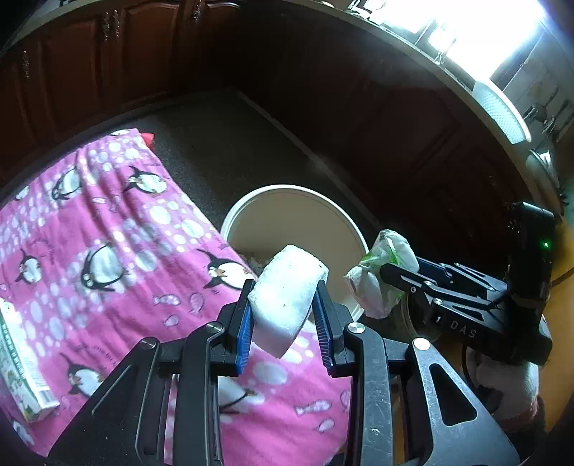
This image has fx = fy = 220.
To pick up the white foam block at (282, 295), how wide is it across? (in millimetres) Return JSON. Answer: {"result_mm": 31}
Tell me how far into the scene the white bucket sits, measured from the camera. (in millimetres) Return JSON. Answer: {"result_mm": 441}
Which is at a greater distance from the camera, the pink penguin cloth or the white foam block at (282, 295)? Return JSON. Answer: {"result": "pink penguin cloth"}
